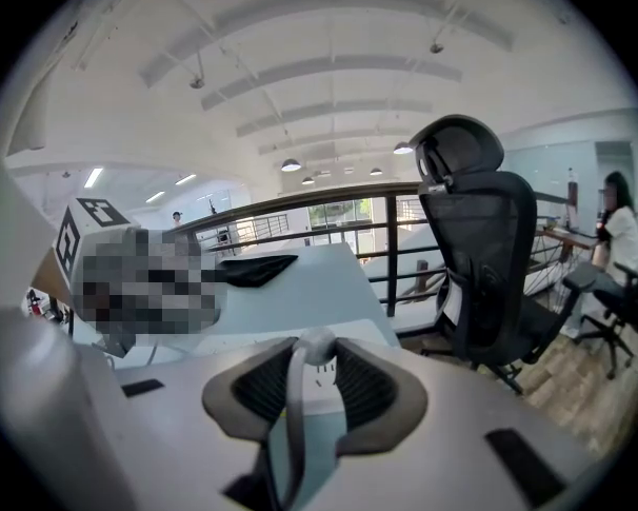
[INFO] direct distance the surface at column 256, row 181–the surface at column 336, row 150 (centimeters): 304
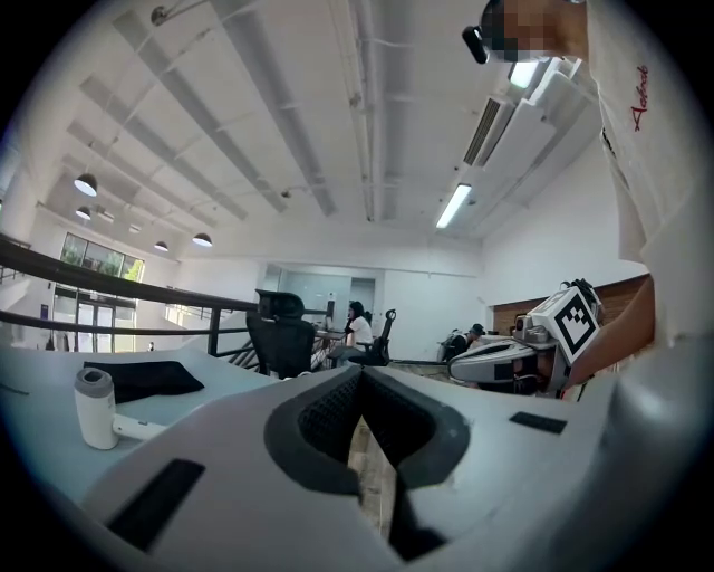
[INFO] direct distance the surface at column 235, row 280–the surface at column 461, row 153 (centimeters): 615
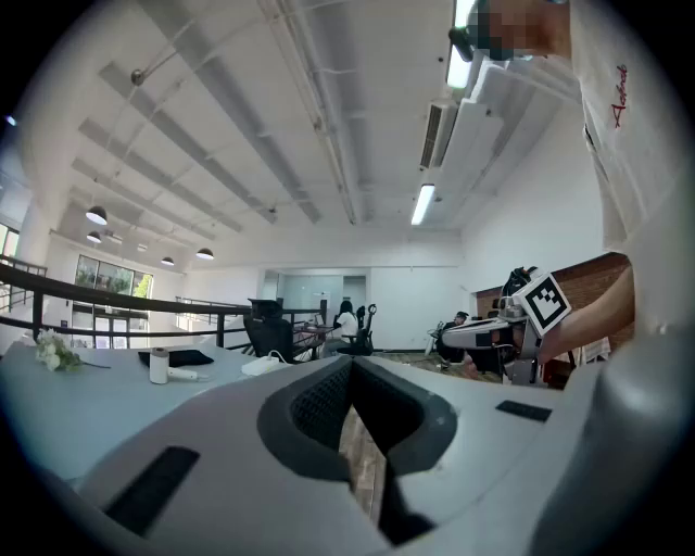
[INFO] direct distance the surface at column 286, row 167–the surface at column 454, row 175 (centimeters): 318
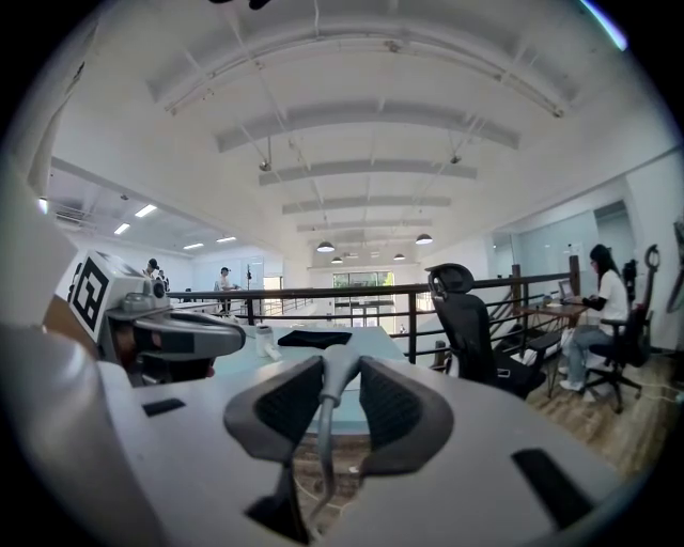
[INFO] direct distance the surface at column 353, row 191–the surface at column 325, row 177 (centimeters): 104
